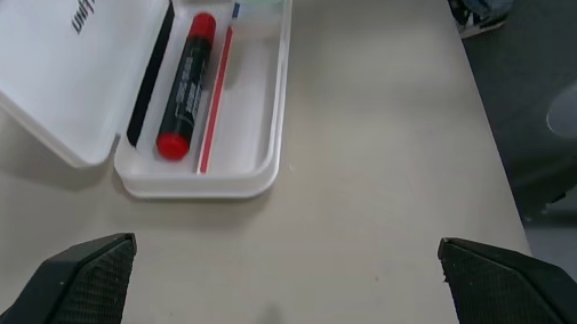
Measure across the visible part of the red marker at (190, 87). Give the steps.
Actual size ≈ 1.6 cm
Endpoints: (174, 83), (201, 90)
Size in the image = √((201 − 174)² + (90 − 83)²) = 28 px
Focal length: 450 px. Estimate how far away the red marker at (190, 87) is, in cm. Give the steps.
Depth = focal length × actual size ÷ size in the image = 450 × 1.6 ÷ 28 = 25.7 cm
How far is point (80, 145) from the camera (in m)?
0.199
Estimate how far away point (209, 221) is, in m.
0.228
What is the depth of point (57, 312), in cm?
6.4
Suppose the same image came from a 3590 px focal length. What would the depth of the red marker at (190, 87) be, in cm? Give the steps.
Depth = focal length × actual size ÷ size in the image = 3590 × 1.6 ÷ 28 = 205.1 cm
